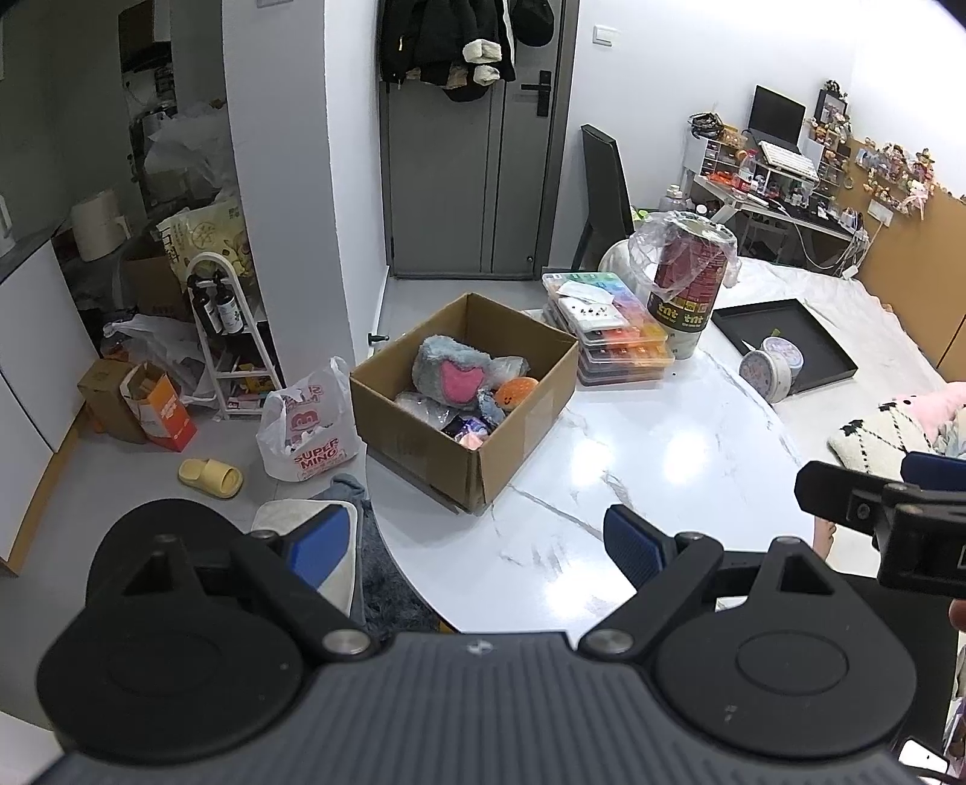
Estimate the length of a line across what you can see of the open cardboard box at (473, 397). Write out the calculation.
Physical size ~ 18.6 cm
Edge pixels: (392, 340), (538, 444)
Apparent size = sqrt((538 - 392)**2 + (444 - 340)**2) = 179 px
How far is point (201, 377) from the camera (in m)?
1.27
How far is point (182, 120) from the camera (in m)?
0.81
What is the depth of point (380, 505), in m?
0.43
